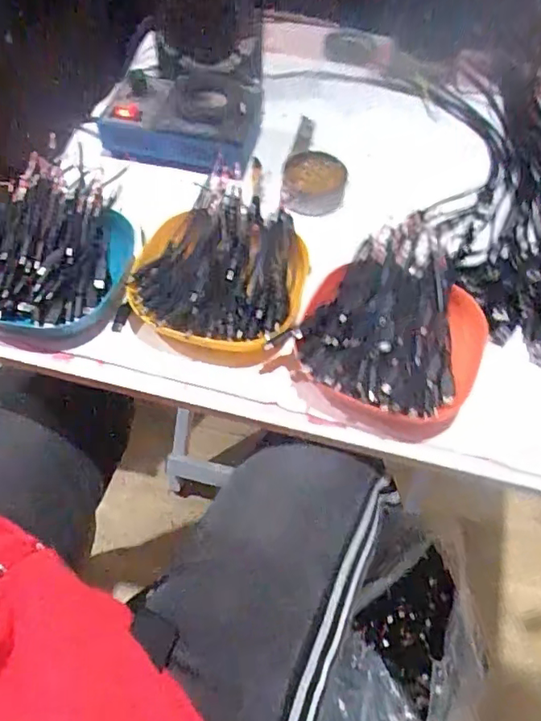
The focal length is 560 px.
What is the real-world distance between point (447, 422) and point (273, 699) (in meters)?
0.226

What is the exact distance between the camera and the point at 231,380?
0.437 m

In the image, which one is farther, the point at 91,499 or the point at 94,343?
the point at 91,499

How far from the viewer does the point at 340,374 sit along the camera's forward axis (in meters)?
0.399

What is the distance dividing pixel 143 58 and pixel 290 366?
455 mm

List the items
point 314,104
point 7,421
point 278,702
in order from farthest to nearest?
point 314,104, point 7,421, point 278,702

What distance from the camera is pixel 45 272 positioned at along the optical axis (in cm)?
44.8

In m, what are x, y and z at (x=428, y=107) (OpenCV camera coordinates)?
(0.180, -0.288, 0.637)

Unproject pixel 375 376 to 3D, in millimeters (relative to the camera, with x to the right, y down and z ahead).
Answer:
(76, 11, 403)

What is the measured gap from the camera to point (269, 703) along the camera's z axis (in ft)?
1.241

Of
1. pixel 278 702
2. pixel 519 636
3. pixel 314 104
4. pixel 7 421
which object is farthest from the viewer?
pixel 519 636

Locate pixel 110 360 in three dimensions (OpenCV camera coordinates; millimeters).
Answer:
(-127, 0, 445)

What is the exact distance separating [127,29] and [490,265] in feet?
1.460

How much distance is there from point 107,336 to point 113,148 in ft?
0.715

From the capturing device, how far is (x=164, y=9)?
50.9cm

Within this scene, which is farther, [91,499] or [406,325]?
[91,499]

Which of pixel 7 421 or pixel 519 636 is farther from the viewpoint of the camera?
pixel 519 636

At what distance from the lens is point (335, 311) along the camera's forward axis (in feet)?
1.405

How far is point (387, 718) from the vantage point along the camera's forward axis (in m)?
0.609

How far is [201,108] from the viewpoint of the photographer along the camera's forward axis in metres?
0.576

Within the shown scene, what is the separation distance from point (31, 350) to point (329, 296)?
0.789 ft

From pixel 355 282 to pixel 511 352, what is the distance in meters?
0.141

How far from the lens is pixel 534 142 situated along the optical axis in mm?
616
